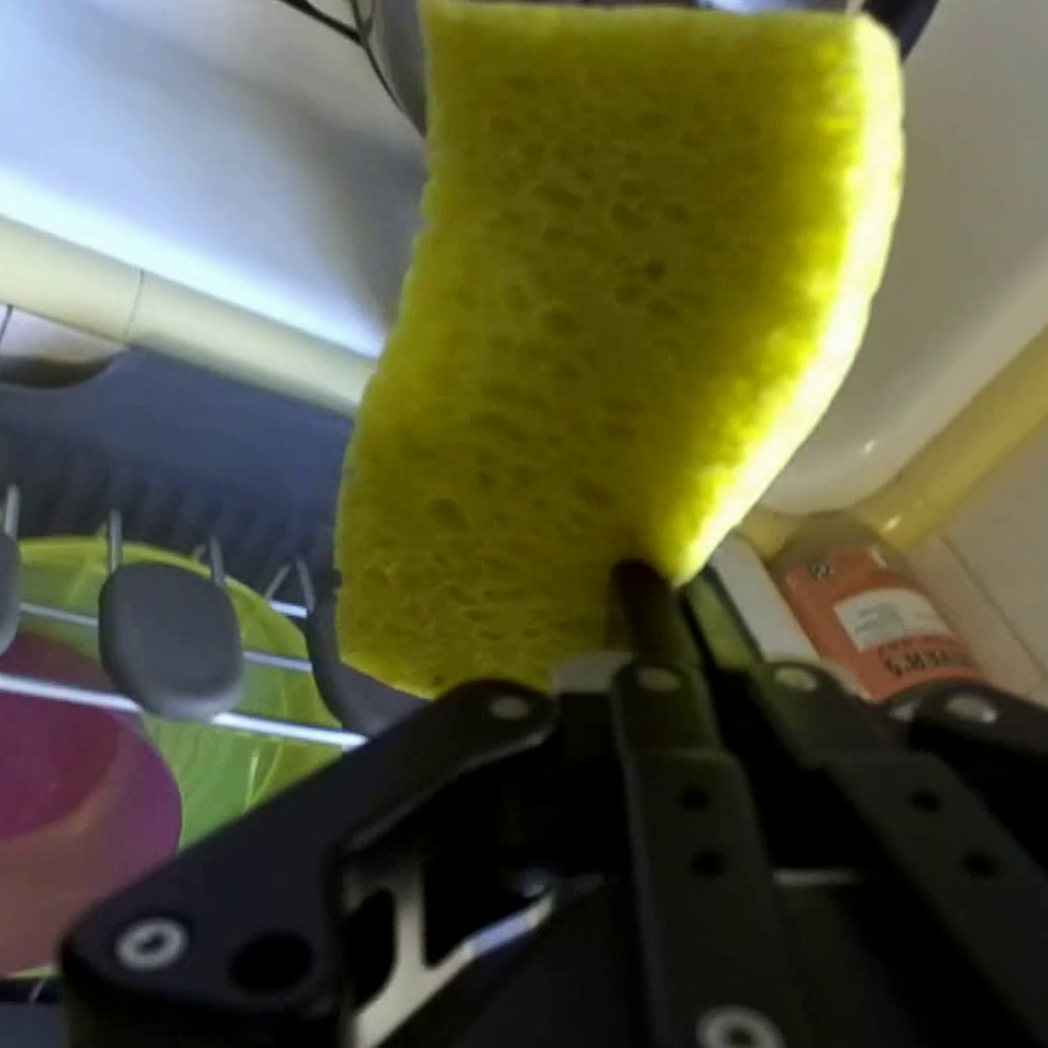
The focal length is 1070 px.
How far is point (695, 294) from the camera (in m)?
0.140
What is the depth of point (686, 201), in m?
0.136
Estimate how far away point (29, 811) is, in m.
0.376
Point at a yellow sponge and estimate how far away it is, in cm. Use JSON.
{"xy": [663, 205], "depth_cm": 13.8}
